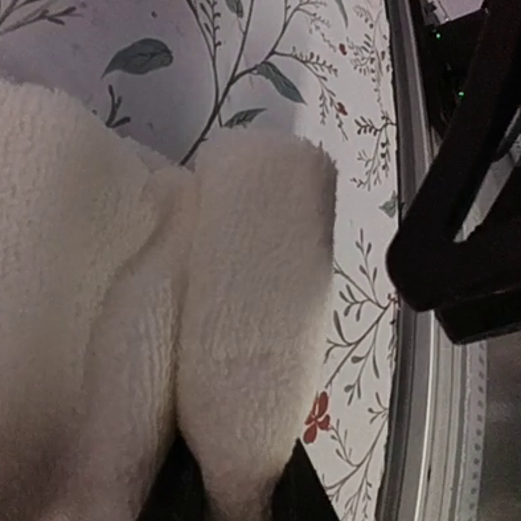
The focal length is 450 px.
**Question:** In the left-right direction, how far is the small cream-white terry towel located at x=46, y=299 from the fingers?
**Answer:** left by 1.4 inches

